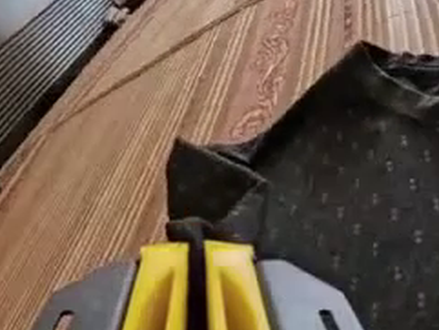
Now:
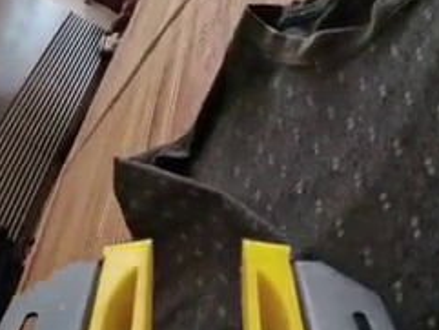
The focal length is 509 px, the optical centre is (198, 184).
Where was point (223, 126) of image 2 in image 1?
[300, 146]
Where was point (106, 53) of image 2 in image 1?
[111, 25]
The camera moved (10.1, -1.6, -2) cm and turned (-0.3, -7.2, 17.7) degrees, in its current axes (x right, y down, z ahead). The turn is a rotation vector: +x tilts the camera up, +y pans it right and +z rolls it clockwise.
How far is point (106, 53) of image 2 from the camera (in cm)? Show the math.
Match in image 1: (111, 25)
Lens distortion: too large to triangulate
Depth by eye ≈ 221.0 cm
